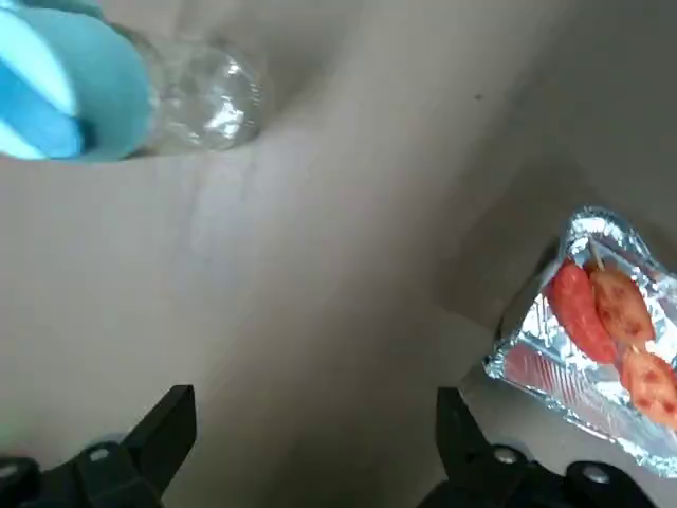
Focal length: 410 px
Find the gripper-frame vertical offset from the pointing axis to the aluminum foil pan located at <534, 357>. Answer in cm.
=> down: 6.7
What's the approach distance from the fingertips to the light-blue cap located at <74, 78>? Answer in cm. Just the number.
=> 1.7
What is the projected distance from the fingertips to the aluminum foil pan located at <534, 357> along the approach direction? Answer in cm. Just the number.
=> 21.8
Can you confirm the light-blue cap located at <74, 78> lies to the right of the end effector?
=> no
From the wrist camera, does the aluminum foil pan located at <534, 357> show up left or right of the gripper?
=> right
